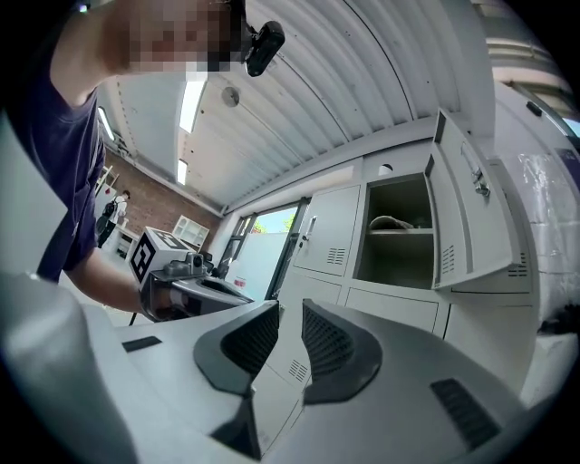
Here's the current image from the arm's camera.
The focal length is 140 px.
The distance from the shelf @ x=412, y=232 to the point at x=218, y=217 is 5.07 metres.
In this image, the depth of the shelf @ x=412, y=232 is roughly 0.39 metres.
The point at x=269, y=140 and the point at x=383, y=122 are 1.43 metres apart.
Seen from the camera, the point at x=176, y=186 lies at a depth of 3.41 metres.
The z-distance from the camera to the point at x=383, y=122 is 1.01 metres.
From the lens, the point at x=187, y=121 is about 1.16 metres away.
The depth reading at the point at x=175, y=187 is 3.39 metres.
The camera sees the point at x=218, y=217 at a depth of 4.47 metres.
